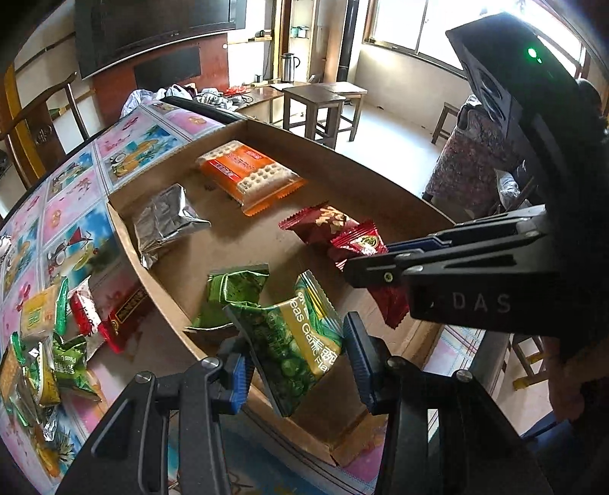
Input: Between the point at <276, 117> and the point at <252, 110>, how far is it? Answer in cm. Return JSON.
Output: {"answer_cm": 29}
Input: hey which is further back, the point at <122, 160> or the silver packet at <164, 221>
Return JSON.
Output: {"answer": "point at <122, 160>"}
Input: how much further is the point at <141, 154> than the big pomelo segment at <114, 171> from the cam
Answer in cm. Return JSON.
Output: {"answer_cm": null}
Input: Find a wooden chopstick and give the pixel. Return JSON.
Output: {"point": null}
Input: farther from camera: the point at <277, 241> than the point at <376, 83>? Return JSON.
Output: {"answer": false}
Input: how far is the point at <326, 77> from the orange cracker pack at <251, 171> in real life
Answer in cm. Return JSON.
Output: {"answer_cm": 280}
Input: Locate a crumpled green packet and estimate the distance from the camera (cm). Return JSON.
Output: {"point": [232, 293], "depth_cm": 14}
